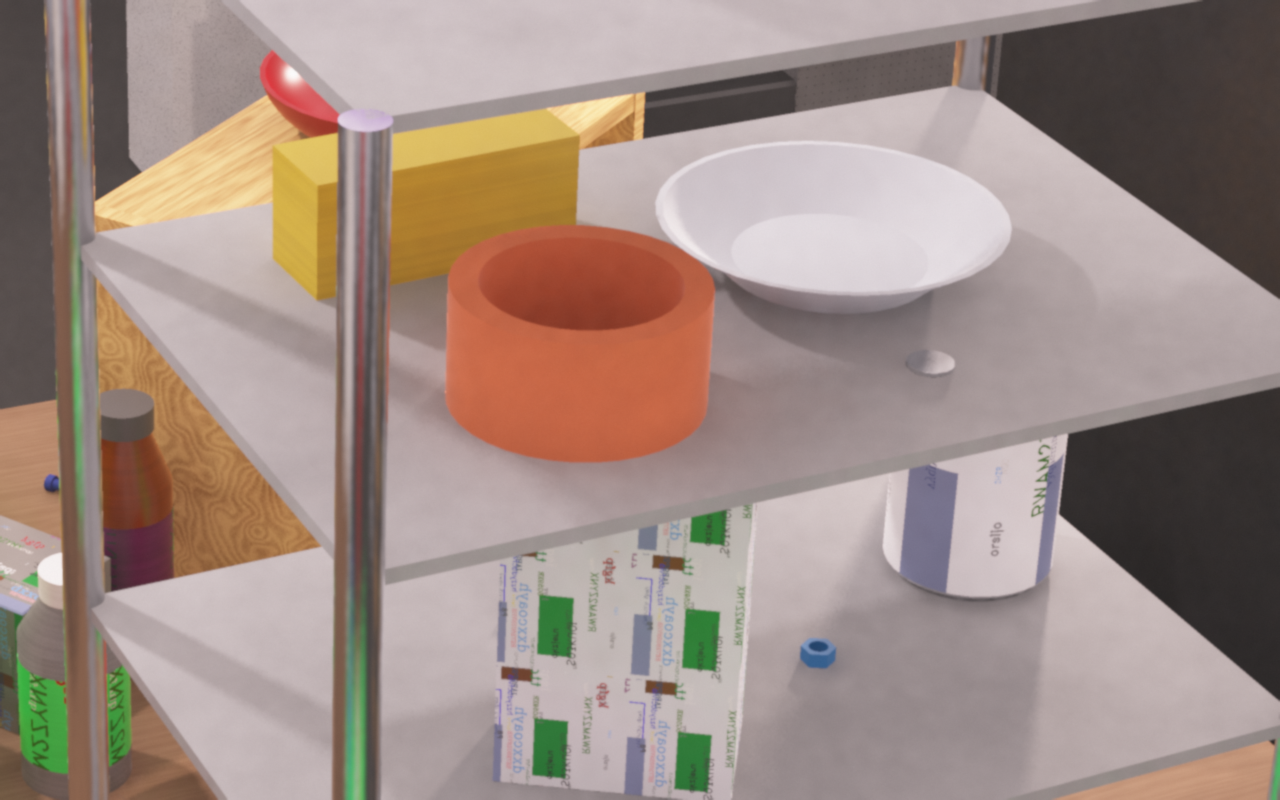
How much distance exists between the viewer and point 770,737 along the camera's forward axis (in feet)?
4.88

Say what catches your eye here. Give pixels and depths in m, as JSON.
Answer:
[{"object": "coin", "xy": [930, 363], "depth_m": 1.409}, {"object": "block", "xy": [430, 194], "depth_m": 1.440}]

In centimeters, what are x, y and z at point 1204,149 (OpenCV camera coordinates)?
(31.9, -14.2, 208.8)

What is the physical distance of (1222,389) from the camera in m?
1.41

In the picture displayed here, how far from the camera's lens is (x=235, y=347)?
1398 millimetres

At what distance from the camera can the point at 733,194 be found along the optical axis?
59.44 inches

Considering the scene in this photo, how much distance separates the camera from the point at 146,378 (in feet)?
6.03

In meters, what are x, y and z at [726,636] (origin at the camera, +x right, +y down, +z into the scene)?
(0.033, 0.090, 1.406)

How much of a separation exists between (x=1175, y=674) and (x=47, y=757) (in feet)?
1.75

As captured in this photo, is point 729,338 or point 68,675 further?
point 68,675

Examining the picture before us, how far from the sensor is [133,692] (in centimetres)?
181.2

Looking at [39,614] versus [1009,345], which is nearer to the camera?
[1009,345]

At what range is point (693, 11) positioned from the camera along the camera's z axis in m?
1.27

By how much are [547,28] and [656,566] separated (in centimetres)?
24.1

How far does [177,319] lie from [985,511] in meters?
0.36

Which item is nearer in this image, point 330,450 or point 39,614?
point 330,450

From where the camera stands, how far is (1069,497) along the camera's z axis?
228.9 centimetres

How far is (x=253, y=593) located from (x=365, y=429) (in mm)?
359
